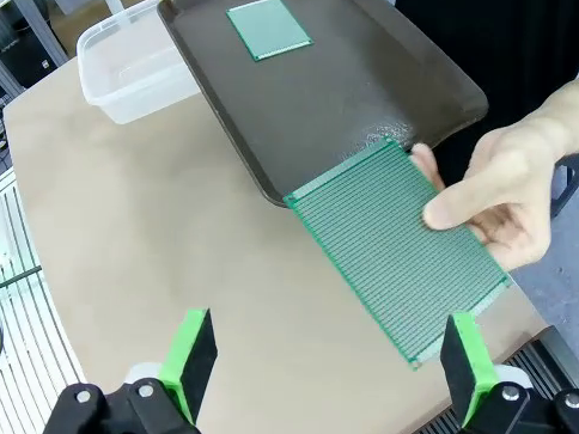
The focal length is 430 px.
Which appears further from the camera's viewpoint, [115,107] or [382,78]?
[115,107]

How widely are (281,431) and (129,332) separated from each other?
253mm

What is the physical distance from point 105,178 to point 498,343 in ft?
2.163

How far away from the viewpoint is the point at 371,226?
0.270 m

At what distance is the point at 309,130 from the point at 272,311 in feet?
0.831

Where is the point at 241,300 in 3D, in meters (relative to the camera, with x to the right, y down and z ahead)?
(-0.067, 0.115, 0.582)

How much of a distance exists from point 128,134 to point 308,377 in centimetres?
49.6

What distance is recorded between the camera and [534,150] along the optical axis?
256mm

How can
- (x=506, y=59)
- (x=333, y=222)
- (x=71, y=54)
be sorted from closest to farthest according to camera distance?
1. (x=333, y=222)
2. (x=506, y=59)
3. (x=71, y=54)

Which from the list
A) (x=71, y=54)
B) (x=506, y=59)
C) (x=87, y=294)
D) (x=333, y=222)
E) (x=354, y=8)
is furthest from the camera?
(x=71, y=54)

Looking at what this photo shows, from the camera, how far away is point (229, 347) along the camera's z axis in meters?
0.558

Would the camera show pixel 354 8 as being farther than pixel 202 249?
No

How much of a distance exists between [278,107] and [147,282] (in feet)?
1.055

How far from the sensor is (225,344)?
56.0 cm

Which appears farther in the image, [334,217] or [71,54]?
[71,54]

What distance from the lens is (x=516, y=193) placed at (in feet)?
0.834

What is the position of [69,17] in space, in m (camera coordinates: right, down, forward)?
(-1.044, -0.916, 1.672)

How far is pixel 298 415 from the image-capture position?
0.516 meters

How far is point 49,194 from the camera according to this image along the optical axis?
0.678 meters

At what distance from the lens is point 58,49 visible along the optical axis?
64.69 inches

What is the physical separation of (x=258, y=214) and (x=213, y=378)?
24.3cm

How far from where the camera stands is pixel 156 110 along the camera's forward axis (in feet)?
2.363

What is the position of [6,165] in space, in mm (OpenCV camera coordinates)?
(-1366, -233, 1741)
